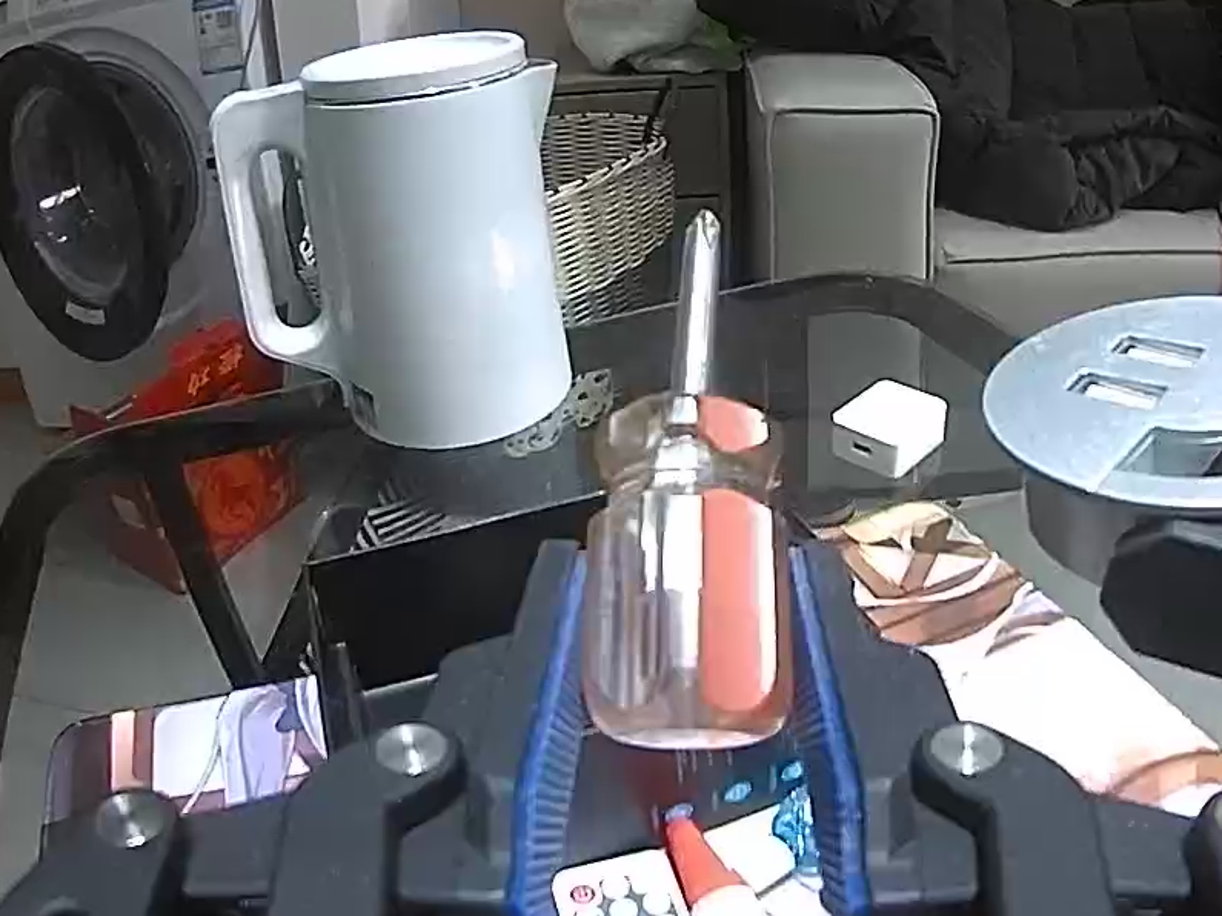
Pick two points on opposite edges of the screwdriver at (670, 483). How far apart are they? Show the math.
Actual size ≈ 2.1 cm
Edge pixels: (603, 487), (770, 478)
Size in pixels = √((770 − 603)² + (487 − 478)²) = 167 px
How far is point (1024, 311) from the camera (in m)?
1.045
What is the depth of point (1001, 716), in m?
0.334
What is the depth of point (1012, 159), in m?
1.058
